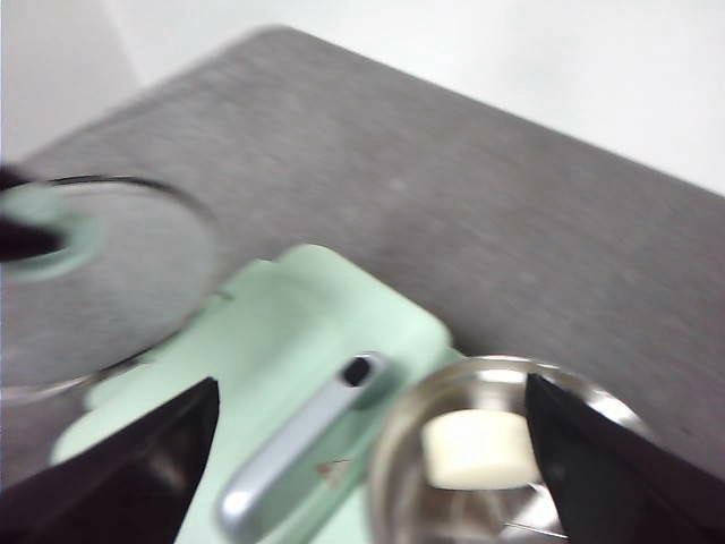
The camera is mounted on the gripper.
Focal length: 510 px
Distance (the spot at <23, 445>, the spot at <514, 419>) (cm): 41
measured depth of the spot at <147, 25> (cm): 110
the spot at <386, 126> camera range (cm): 69
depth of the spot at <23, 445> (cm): 43
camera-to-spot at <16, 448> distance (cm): 43
